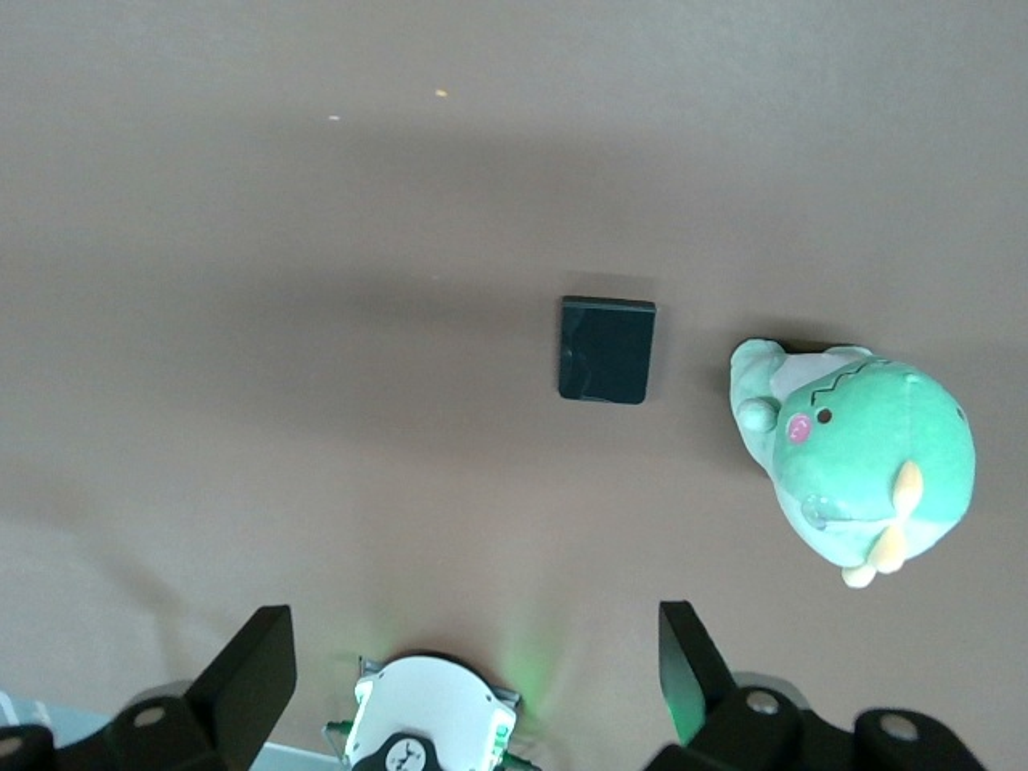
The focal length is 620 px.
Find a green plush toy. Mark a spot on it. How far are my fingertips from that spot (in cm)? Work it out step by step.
Where the fingertips would meet: at (476, 614), depth ≈ 16.4 cm
Green plush toy: at (861, 442), depth ≈ 32.2 cm
Forward = object depth - fingertip depth = 32.2 - 16.4 = 15.8 cm
Right of the fingertips ≈ 19.0 cm
Down from the fingertips ≈ -3.1 cm
Total distance = √(forward² + right² + down²) = √(15.8² + 19.0² + (-3.1)²) = 24.9 cm
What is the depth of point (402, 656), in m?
0.698
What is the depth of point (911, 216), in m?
0.422
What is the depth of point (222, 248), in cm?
51.4
